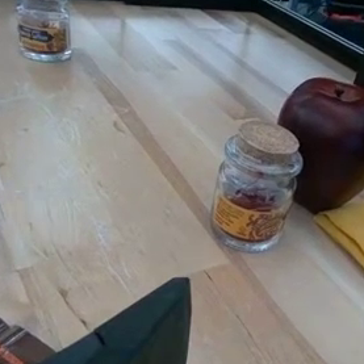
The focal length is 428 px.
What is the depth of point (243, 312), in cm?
19.6
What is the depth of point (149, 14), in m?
0.521
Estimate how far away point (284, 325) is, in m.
0.195
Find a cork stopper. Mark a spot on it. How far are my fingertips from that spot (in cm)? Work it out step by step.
Where the fingertips would meet: at (286, 298), depth: about 10.9 cm
Cork stopper: at (268, 138), depth: about 20.8 cm
Ahead = object depth - fingertip depth = 20.8 - 10.9 = 9.9 cm
Right of the fingertips: about 0.1 cm
Down from the fingertips: about -6.1 cm
Distance = sqrt(ahead^2 + right^2 + down^2) = sqrt(9.9^2 + 0.1^2 + (-6.1)^2) = 11.6 cm
